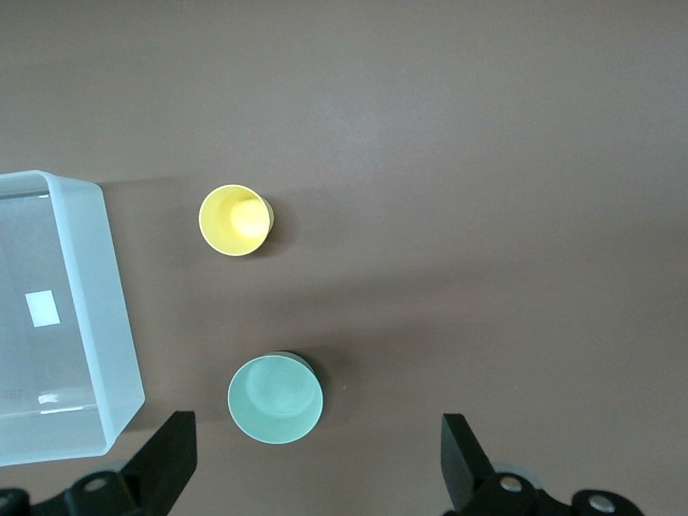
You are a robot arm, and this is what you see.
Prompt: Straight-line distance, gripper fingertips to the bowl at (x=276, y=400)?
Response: I estimate 417 millimetres.

